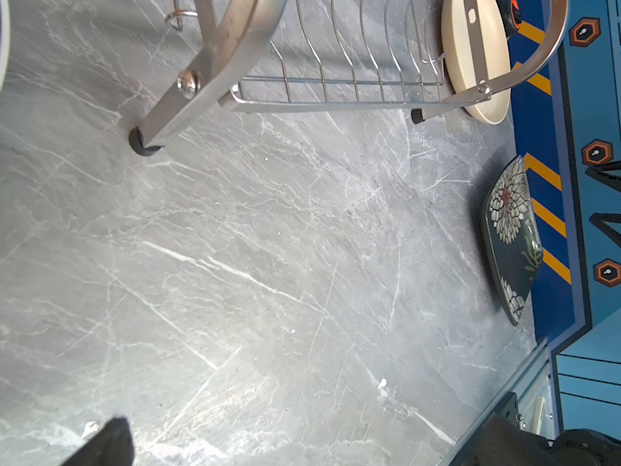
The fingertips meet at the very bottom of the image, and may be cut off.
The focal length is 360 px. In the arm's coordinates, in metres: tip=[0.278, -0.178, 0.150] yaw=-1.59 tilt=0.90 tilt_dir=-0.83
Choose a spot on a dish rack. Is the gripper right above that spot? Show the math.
Dish rack: at (299, 56)
Going straight down, the gripper lands at: (132, 356)
Error right in the image: about 0.118 m
Error up in the image: about 0.207 m
Image right, in the arm's axes = (cos(yaw), sin(yaw)) = (cos(-1.59), sin(-1.59)) = (-0.019, -1.000)
Image up, in the arm's axes = (-sin(yaw), cos(yaw)) = (1.000, -0.019)
Move = error right * image right + error up * image up = 0.118 * (-0.019, -1.000) + 0.207 * (1.000, -0.019) = (0.205, -0.122) m
Goal = tip + move = (0.278, -0.178) + (0.205, -0.122) = (0.483, -0.300) m
Distance to move = sqrt(0.205^2 + (-0.122)^2) = 0.239 m
Lined up (within 0.02 m)? 0.239 >= 0.02, so no
